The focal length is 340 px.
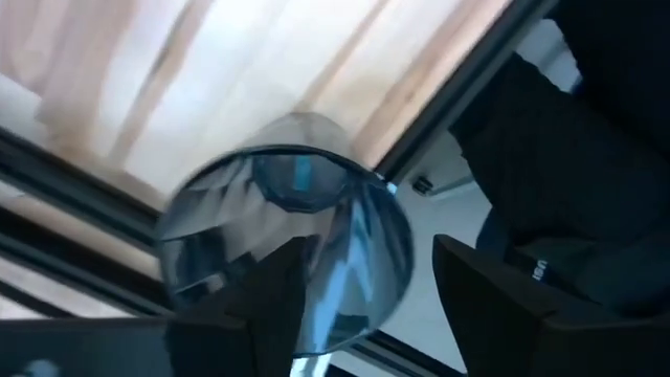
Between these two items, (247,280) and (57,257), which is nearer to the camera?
(247,280)

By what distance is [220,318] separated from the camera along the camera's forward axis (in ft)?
0.188

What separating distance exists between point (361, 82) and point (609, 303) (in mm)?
402

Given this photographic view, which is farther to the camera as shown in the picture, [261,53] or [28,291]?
[28,291]

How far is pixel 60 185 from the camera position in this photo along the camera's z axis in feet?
0.677

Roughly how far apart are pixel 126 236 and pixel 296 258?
7.54 inches

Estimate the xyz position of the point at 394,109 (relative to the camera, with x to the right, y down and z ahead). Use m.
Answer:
(0.035, -0.052, 0.213)

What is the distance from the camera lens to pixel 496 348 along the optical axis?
71 millimetres

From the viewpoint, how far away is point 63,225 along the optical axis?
9.23 inches

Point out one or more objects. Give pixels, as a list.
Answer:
- cup (337, 249)

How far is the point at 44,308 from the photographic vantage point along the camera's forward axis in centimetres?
25.3

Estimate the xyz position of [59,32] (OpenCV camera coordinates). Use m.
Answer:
(-0.154, -0.088, 0.185)

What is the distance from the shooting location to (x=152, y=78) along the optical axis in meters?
0.198

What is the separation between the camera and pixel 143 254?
245 mm

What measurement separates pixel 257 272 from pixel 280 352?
0.018 meters

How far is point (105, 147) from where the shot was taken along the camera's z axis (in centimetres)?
21.4

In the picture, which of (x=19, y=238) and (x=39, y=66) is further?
(x=19, y=238)

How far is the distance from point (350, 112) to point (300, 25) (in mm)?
57
